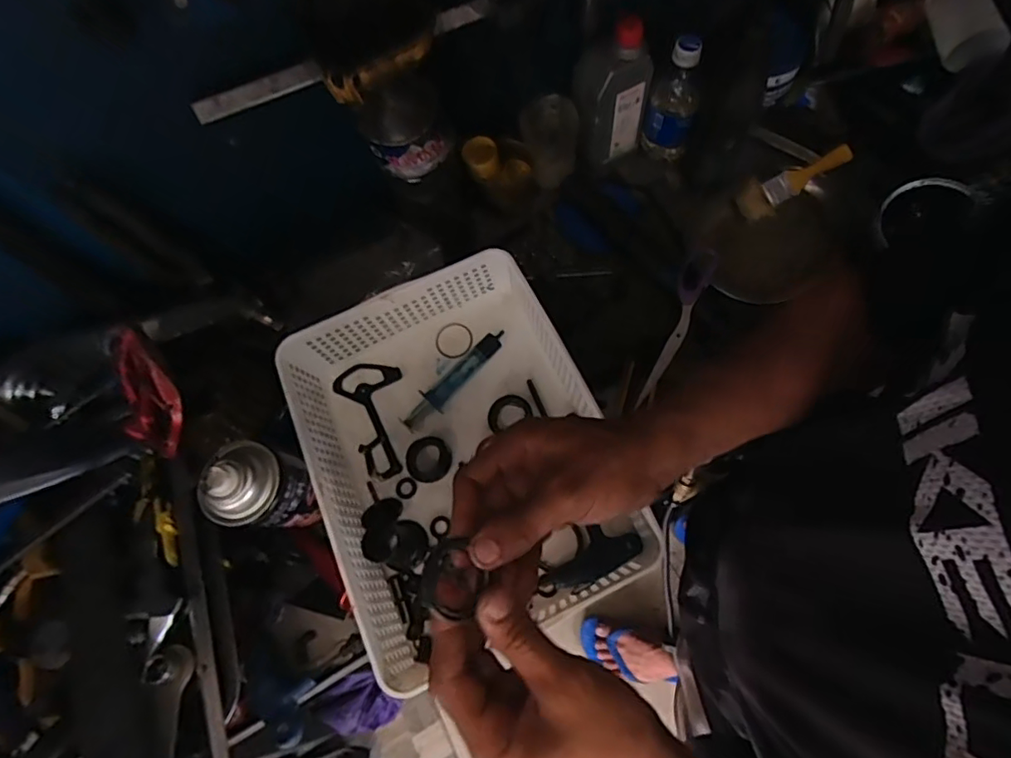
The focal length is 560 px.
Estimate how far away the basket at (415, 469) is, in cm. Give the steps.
Edge pixels: (397, 285), (558, 622)
Actual size ~ 35.3 cm
Size in the image = sqrt((558 - 397)**2 + (622 - 285)**2) = 373 px
Distance = focal length * actual size / size in the image = 560 * 35.3 / 373 = 53.0 cm
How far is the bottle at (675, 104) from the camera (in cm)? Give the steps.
Edge pixels: (696, 35), (656, 157)
Actual size ~ 15.6 cm
Size in the image = sqrt((696 - 656)**2 + (157 - 35)**2) = 128 px
Distance = focal length * actual size / size in the image = 560 * 15.6 / 128 = 68.2 cm
